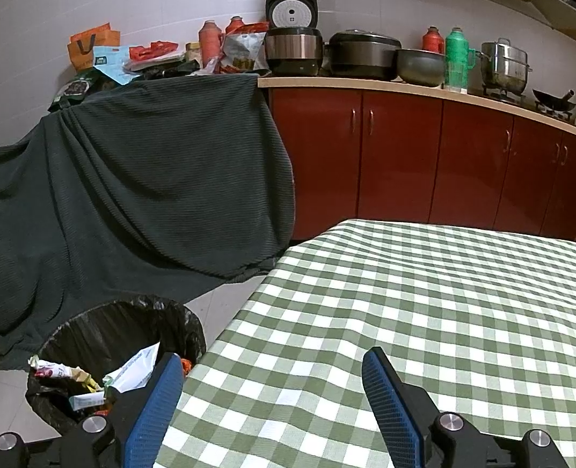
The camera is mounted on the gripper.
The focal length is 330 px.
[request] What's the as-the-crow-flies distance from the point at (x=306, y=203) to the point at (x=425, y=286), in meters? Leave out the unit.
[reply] 1.06
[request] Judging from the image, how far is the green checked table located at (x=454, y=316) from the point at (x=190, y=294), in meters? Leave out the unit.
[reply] 1.11
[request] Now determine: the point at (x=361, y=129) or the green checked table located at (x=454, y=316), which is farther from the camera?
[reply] point at (x=361, y=129)
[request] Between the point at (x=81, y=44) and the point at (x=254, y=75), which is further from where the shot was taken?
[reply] point at (x=81, y=44)
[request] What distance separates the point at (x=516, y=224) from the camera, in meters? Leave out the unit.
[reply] 1.36
